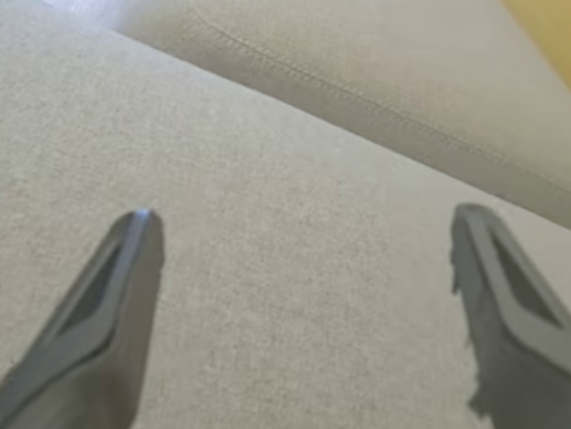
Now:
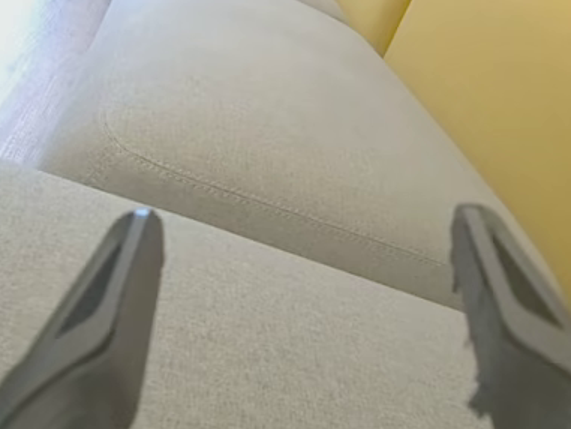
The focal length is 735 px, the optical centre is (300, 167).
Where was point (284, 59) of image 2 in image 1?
out of view
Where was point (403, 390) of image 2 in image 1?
hidden
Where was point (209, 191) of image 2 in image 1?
[289, 73]
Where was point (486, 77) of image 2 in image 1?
out of view
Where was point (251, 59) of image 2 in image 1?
out of view
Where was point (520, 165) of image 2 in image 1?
out of view
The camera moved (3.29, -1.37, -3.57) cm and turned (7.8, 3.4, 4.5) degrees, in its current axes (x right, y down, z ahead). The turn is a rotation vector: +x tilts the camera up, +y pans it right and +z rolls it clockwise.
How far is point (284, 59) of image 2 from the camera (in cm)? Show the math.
Match in image 1: out of view, so can't triangulate
Depth by eye: about 104.2 cm
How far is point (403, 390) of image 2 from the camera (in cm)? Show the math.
Match in image 1: hidden, so can't triangulate
Depth by eye: about 39.7 cm
